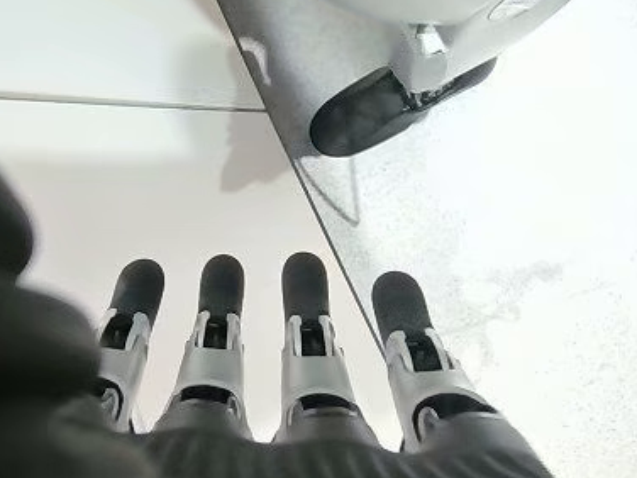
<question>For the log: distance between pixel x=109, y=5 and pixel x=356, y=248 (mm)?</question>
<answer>350 mm</answer>
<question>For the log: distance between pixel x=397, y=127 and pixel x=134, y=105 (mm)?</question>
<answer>316 mm</answer>
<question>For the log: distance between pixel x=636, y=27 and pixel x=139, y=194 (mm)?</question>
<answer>447 mm</answer>
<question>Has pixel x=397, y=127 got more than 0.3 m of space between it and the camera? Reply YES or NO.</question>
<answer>YES</answer>
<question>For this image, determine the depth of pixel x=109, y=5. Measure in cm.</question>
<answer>29.8 cm</answer>
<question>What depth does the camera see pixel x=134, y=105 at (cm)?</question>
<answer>27.7 cm</answer>
